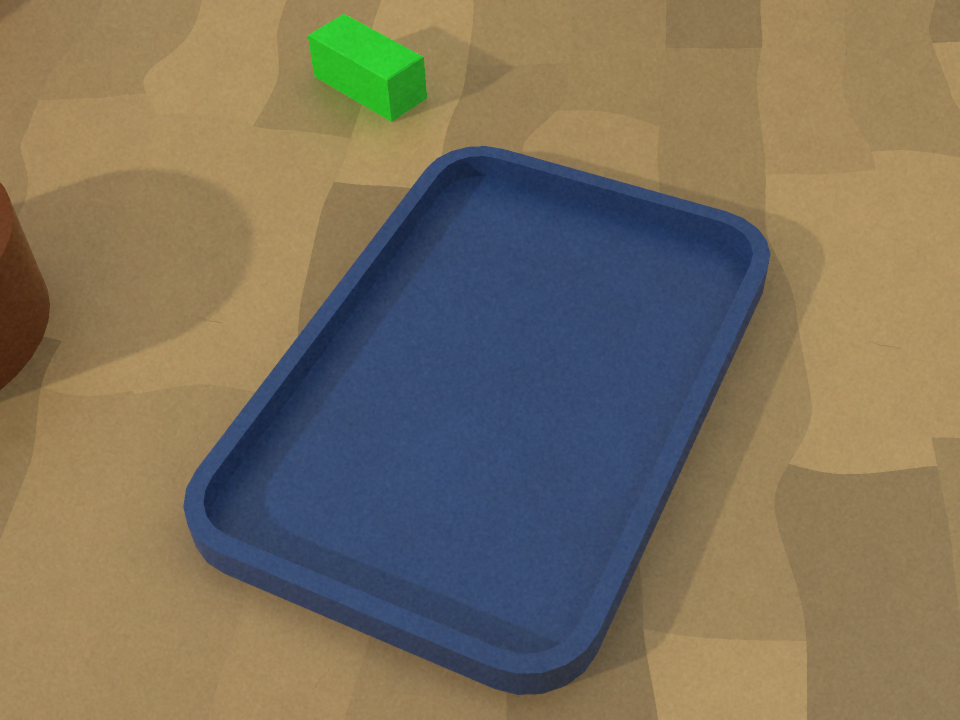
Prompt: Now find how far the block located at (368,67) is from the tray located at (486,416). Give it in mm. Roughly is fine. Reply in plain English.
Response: Approximately 195 millimeters.

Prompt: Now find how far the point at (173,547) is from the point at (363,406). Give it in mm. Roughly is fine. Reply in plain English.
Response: Approximately 85 millimeters.

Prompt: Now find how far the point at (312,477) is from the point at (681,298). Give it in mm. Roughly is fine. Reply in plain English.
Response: Approximately 163 millimeters.

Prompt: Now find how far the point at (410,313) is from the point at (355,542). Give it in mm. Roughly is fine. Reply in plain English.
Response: Approximately 108 millimeters.

